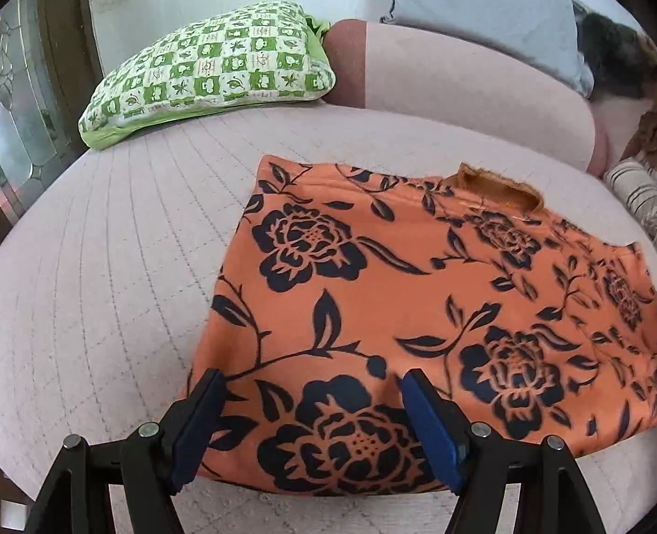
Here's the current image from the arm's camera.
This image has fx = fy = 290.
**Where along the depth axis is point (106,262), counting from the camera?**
8.0 inches

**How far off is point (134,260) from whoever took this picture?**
8.1 inches

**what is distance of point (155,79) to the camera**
14.1 inches

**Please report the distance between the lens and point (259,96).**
17.0 inches

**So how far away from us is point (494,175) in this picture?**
10.7 inches

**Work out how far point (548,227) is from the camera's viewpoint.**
9.2 inches

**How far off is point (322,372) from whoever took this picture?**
4.9 inches

